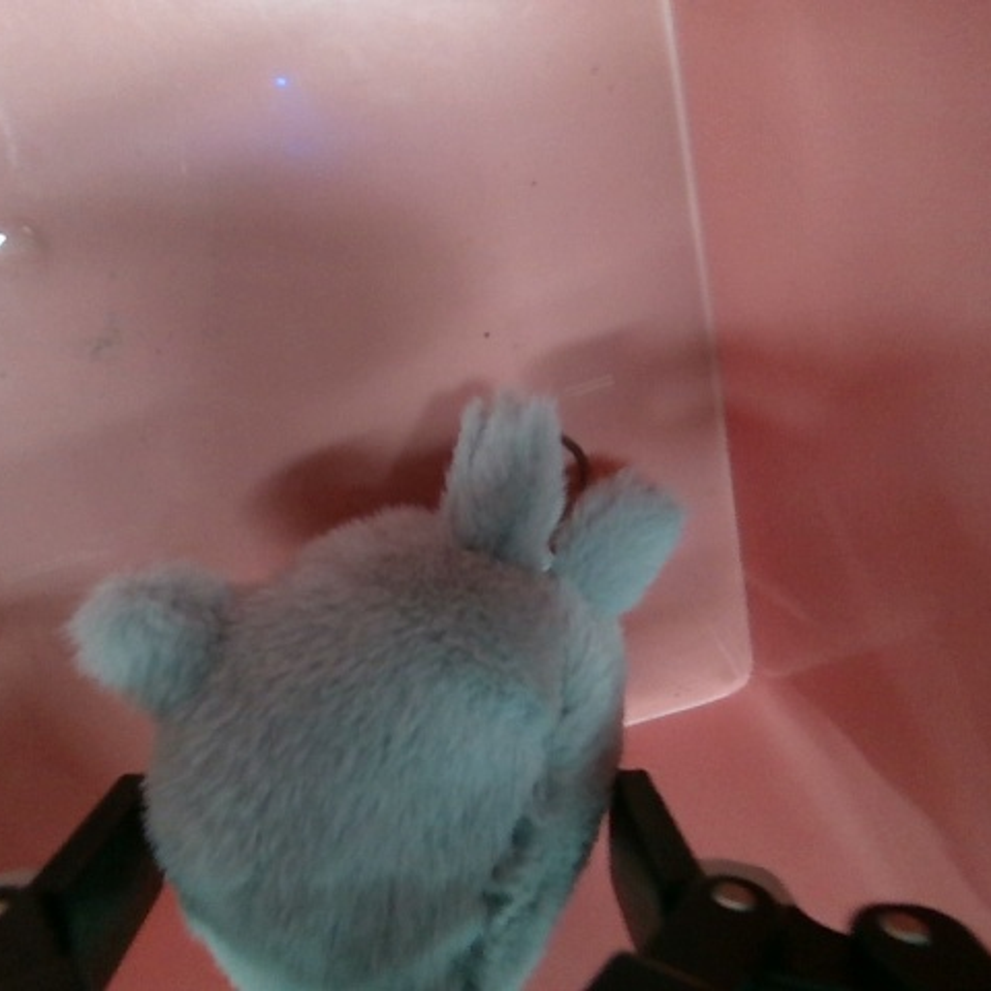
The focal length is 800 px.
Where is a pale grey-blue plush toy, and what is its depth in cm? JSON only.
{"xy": [389, 721], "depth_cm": 11.5}
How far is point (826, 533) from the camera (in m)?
0.133
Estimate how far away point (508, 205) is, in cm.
13.4
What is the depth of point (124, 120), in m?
0.122
